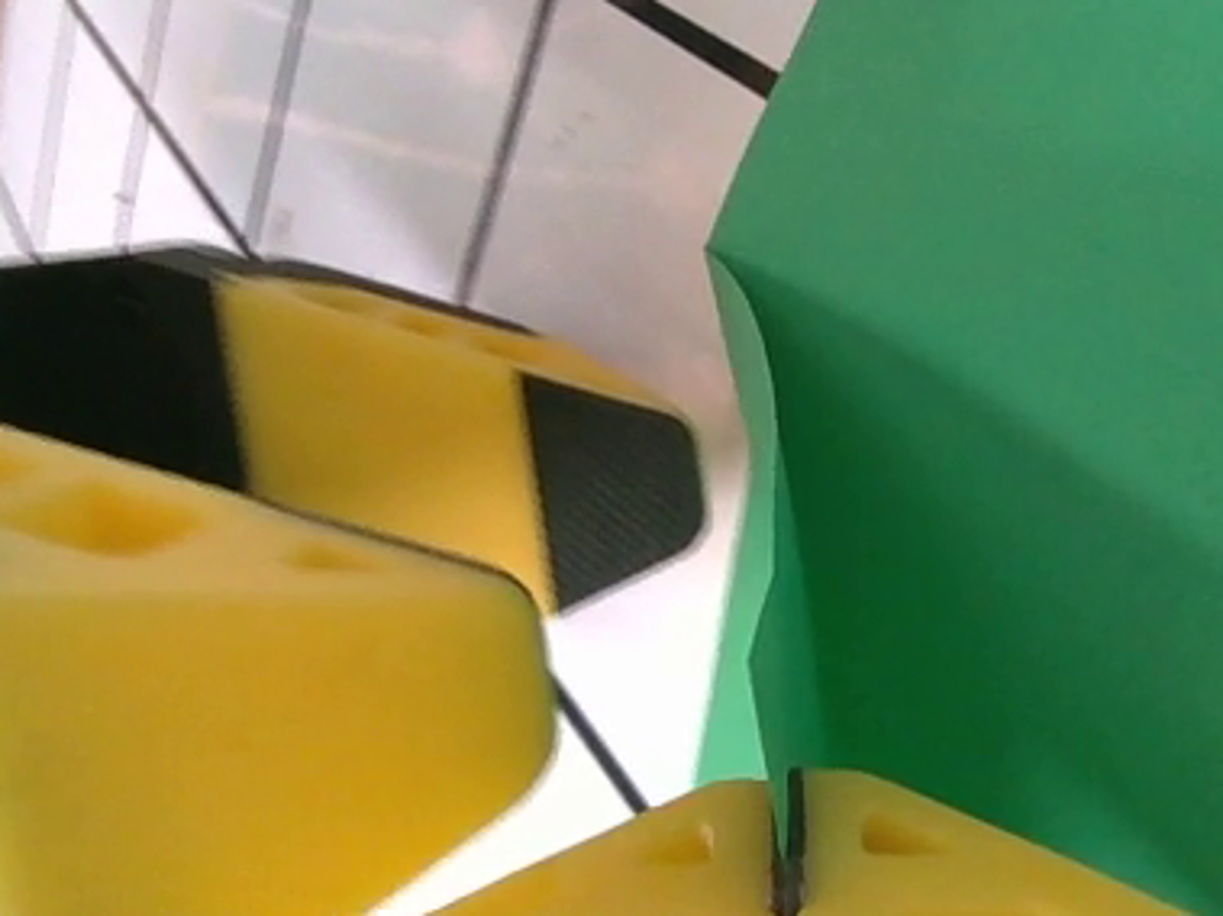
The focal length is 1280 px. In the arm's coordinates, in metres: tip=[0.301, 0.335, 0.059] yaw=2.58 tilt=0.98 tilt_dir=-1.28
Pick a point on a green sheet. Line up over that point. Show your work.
Green sheet: pixel (1205, 149)
Where the gripper would land: (1120, 770)
Offset right in the image ≈ 0.012 m
Offset up in the image ≈ 0.057 m
Image right, in the arm's axes = (cos(yaw), sin(yaw)) = (cos(2.58), sin(2.58)) = (-0.846, 0.533)
Image up, in the arm's axes = (-sin(yaw), cos(yaw)) = (-0.533, -0.846)
Move = offset right · image right + offset up · image up = 0.012 · (-0.846, 0.533) + 0.057 · (-0.533, -0.846) = (-0.041, -0.042) m
New position = tip + move = (0.301, 0.335) + (-0.041, -0.042) = (0.260, 0.293) m
Length of the move = √((-0.041)² + (-0.042)²) = 0.059 m
Already lined up (within 0.02 m)? 0.059 ≥ 0.02, so no
